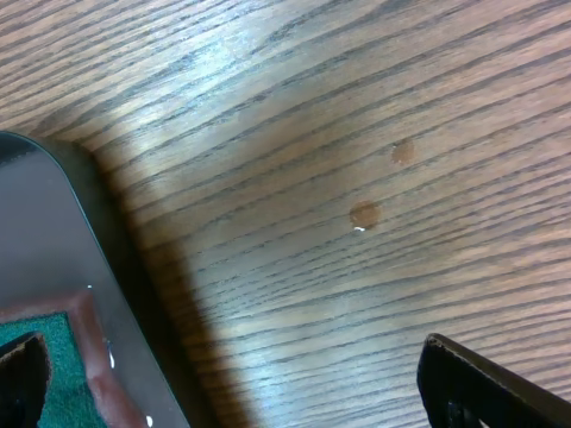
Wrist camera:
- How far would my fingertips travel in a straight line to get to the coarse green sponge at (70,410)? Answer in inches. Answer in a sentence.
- The coarse green sponge at (70,410) lies roughly 4.7 in from the fingertips.
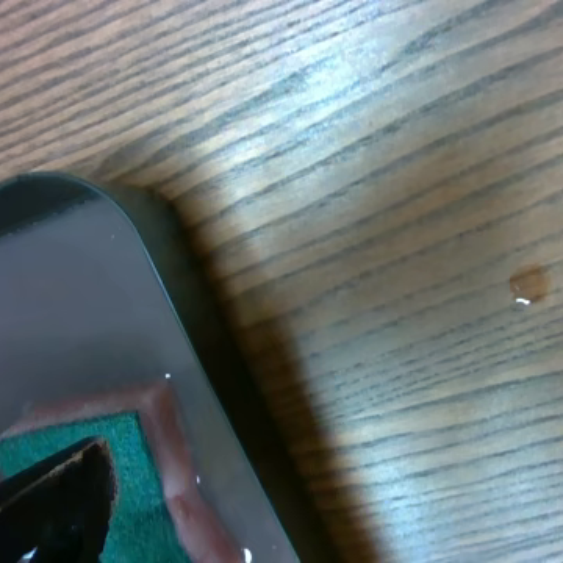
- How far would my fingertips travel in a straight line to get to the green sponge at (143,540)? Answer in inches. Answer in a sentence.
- The green sponge at (143,540) lies roughly 4.7 in from the fingertips.
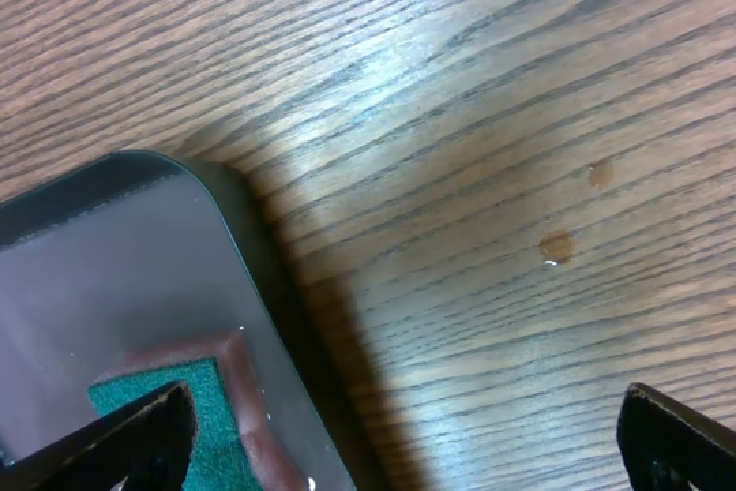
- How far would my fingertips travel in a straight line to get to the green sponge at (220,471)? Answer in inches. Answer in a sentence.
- The green sponge at (220,471) lies roughly 4.7 in from the fingertips.
